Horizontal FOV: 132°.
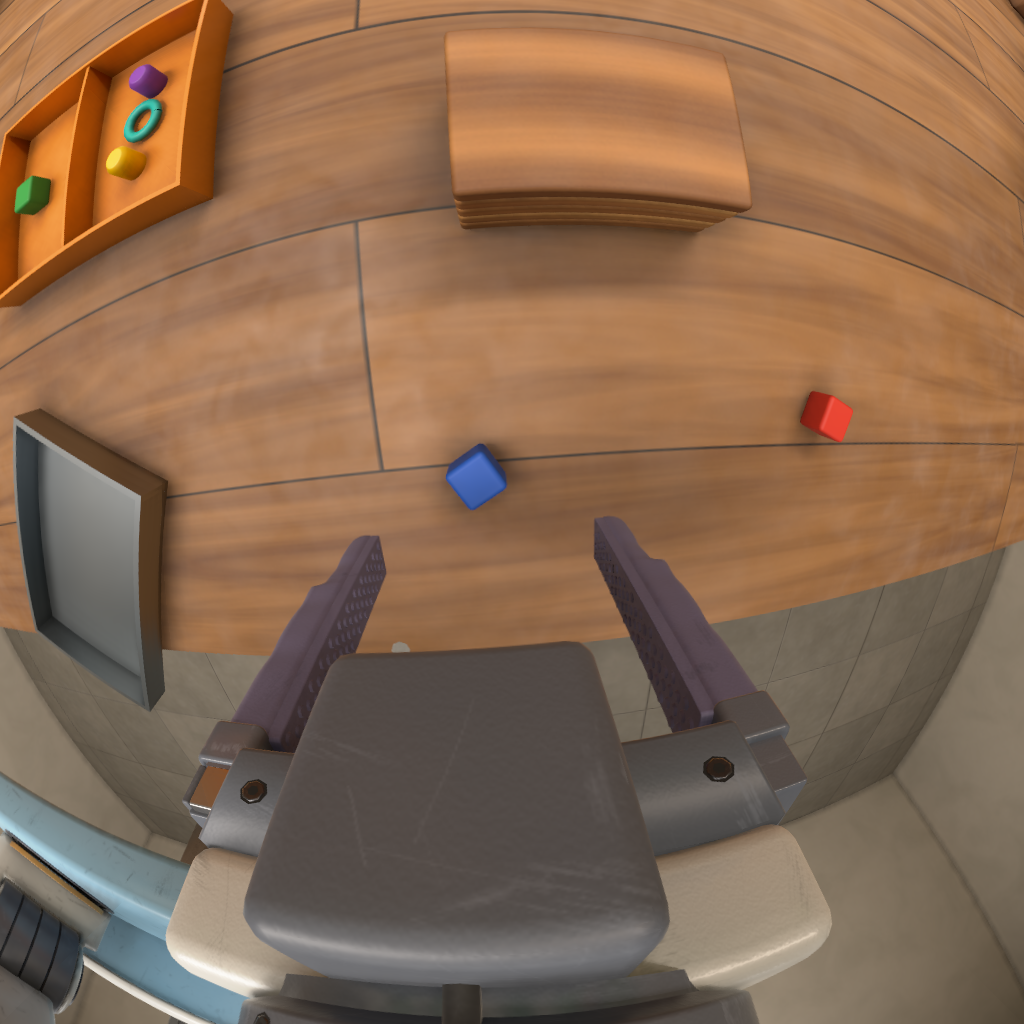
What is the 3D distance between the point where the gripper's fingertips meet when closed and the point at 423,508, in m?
0.093

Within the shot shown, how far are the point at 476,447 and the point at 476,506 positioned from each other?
0.101 feet

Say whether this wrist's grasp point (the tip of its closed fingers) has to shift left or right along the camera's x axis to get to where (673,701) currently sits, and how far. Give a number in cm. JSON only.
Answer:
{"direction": "right", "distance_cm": 4.5}

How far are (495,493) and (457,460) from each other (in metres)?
0.028

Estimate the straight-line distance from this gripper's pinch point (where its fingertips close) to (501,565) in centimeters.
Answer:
10.0

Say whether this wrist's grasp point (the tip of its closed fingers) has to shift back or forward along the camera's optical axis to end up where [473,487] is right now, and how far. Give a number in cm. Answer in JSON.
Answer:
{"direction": "forward", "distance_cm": 5.4}

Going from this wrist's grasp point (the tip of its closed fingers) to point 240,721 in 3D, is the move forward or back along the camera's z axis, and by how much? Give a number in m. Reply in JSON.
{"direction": "back", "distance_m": 0.094}

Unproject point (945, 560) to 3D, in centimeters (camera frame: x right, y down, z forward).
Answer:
(43.7, 4.9, 29.6)

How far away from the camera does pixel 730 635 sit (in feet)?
4.223

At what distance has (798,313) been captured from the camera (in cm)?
21.5

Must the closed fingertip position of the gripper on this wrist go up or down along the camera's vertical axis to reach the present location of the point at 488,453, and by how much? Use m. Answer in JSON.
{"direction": "up", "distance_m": 0.043}

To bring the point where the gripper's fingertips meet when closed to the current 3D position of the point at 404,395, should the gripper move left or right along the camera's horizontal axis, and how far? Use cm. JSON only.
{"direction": "left", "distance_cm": 4.8}

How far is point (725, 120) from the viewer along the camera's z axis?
126mm

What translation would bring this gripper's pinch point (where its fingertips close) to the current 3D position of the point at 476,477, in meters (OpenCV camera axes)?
(-0.008, -0.030, 0.052)

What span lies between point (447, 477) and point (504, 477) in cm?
2.9

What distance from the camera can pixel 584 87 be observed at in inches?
4.81

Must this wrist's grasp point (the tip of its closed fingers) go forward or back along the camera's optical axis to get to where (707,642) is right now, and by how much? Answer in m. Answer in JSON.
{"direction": "back", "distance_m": 0.077}

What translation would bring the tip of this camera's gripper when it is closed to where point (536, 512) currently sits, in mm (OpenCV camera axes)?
(23, -13, 86)

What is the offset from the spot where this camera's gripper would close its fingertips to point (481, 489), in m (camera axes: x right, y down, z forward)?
(-0.006, -0.024, 0.054)

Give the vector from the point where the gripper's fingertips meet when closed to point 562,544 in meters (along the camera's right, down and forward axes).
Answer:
(0.039, 0.006, 0.095)
